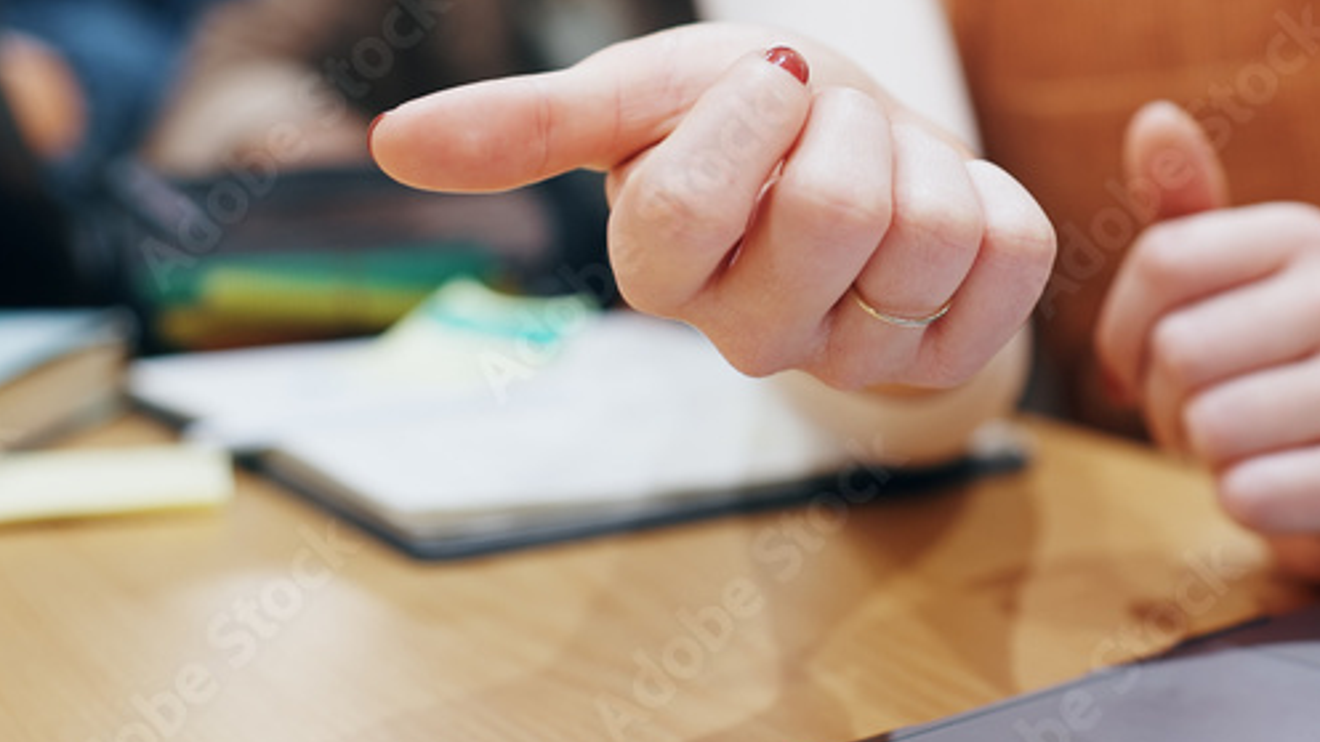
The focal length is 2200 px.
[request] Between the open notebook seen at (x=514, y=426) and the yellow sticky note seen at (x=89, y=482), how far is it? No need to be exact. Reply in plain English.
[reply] roughly 116 mm
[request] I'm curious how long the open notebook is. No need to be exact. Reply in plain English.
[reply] Best guess, 257 mm.
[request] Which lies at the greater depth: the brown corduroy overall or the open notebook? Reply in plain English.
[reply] The brown corduroy overall, I'd say.
